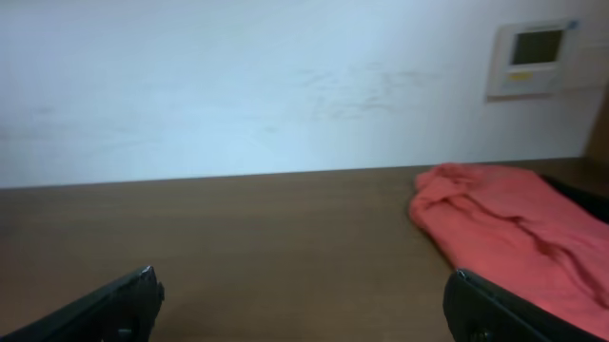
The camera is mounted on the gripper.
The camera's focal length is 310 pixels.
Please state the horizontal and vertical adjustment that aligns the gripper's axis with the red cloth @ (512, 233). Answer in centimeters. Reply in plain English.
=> To line the gripper up with the red cloth @ (512, 233) in its own frame, it should move 28.0 cm to the right and 17.6 cm down.
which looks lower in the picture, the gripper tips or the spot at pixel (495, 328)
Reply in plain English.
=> The spot at pixel (495, 328) is lower in the picture.
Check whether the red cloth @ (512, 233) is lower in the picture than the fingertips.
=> No.
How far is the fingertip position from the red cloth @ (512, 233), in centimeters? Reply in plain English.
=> The gap from the gripper tips to the red cloth @ (512, 233) is around 42.6 cm.
